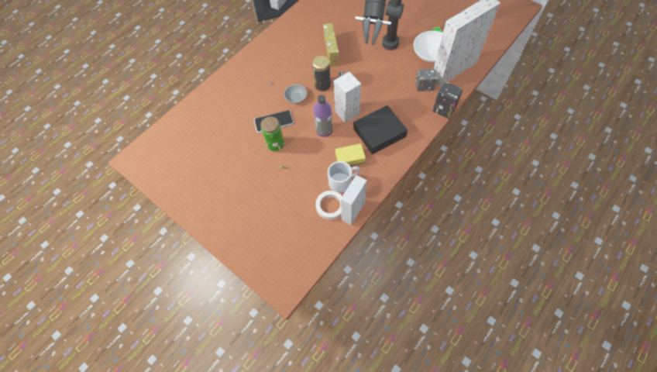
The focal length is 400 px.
From the viewpoint of this photo, the bowl at (428, 45) is 5.9 feet away.
From the viewpoint of this photo, pixel (18, 194) is 7.6 feet away.
From the viewpoint of this photo, the bottle at (323, 117) is 4.9 feet away.
From the viewpoint of this photo, pixel (360, 129) is 5.1 feet away.
